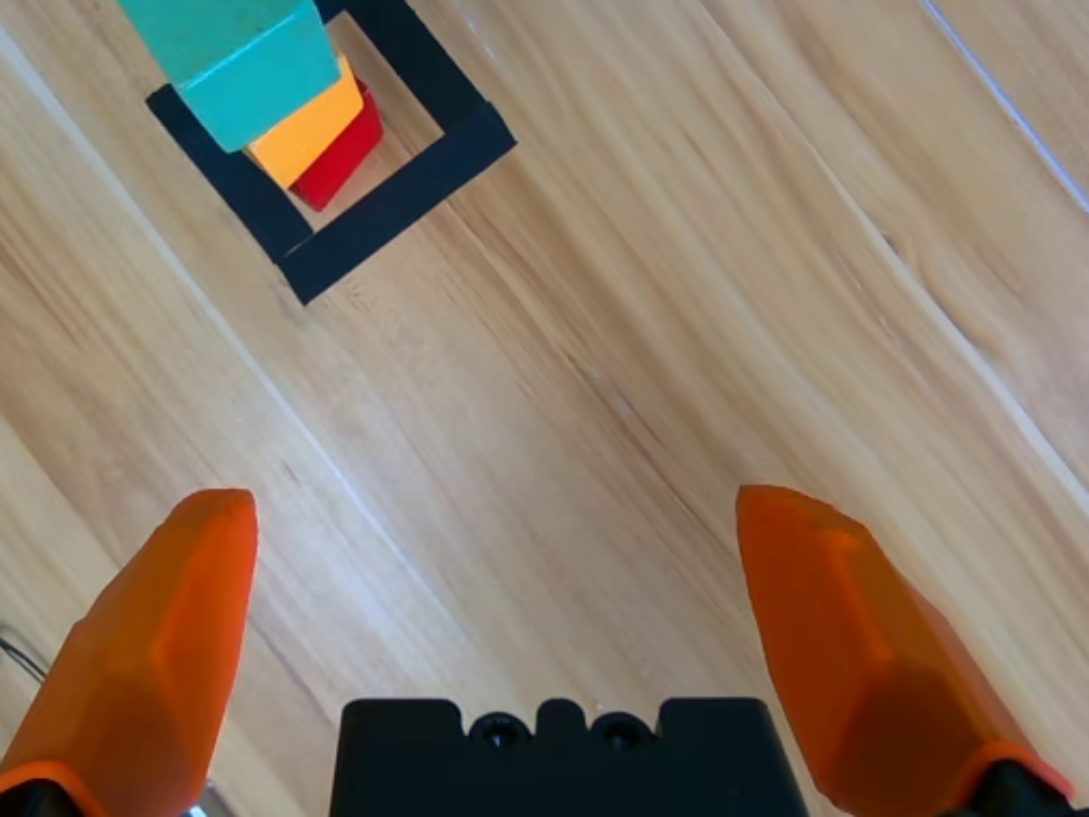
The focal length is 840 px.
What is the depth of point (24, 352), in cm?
32.4
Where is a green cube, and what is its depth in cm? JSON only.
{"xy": [219, 7], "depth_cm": 20.0}
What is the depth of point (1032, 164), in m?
0.314
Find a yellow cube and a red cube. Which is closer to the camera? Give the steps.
Yellow cube: pixel (286, 151), depth: about 25.7 cm
Red cube: pixel (333, 168), depth: about 29.7 cm
Comparison: 25.7 < 29.7
Closer to the camera: yellow cube
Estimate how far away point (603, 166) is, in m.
0.318
